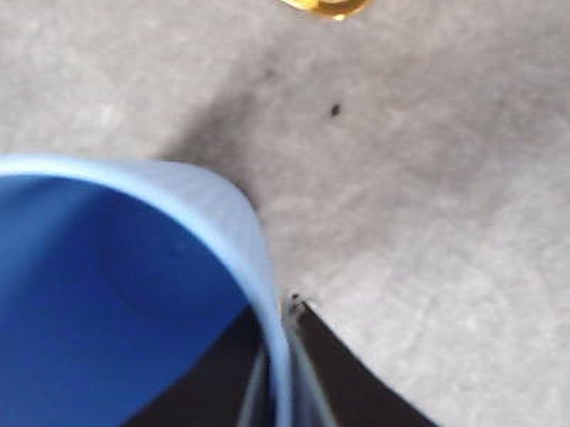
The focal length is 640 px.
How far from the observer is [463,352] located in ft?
0.683

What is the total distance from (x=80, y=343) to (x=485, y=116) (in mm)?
136

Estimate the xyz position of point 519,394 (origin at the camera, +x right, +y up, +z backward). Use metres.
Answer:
(0.074, -0.058, -0.208)

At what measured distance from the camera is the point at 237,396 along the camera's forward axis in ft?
0.299

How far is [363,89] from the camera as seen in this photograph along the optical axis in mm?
198

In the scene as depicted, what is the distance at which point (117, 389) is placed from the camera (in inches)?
7.12

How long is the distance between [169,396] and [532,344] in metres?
0.148

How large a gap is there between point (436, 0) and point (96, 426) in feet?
0.495

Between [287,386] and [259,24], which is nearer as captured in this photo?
[287,386]

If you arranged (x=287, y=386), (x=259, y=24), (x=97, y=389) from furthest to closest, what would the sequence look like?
1. (x=259, y=24)
2. (x=97, y=389)
3. (x=287, y=386)

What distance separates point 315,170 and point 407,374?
73 mm

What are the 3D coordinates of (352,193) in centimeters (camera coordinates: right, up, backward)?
(2.1, 0.6, -20.5)

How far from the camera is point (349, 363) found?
0.103 meters

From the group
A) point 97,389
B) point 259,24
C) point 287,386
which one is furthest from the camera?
point 259,24

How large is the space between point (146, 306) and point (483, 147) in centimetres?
12.2

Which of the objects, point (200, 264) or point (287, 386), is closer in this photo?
point (287, 386)

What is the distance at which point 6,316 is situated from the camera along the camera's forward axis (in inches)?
6.36

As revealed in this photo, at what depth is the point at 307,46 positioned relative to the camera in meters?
0.198

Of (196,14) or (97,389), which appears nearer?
(97,389)

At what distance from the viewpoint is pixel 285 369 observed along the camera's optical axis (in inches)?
4.25

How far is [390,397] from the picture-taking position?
0.303 ft

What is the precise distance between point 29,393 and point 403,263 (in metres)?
0.114

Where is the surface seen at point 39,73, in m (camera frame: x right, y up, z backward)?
(-0.082, 0.047, -0.214)
